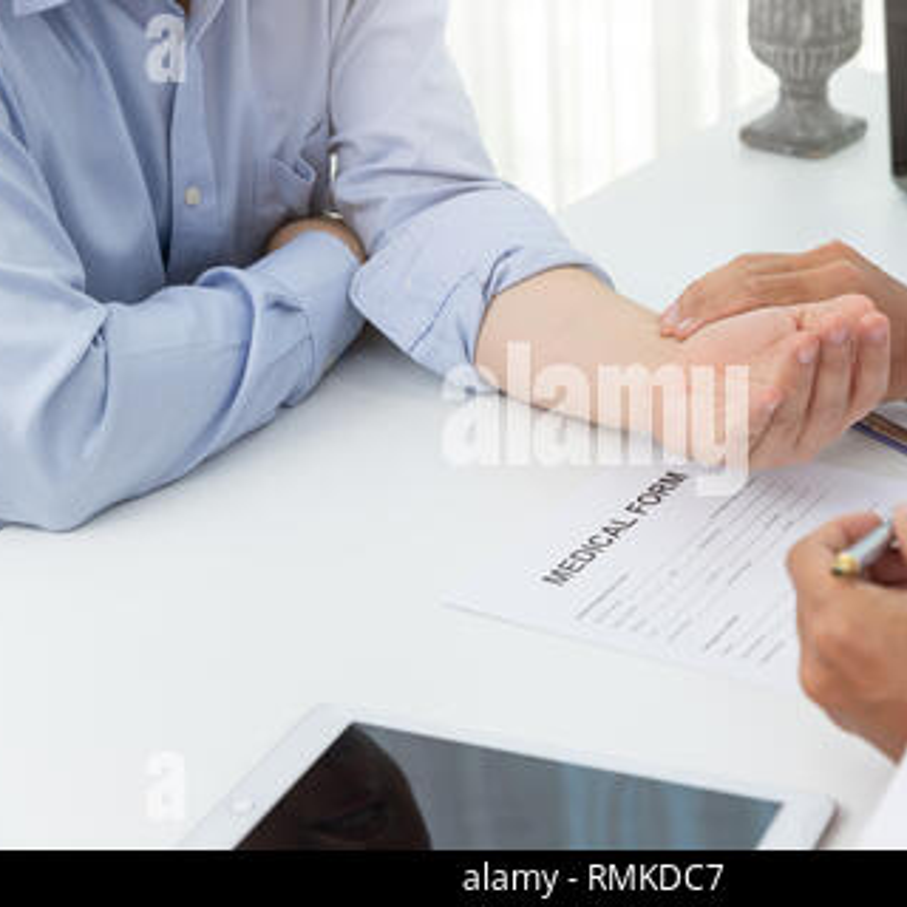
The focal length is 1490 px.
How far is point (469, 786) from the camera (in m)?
0.668
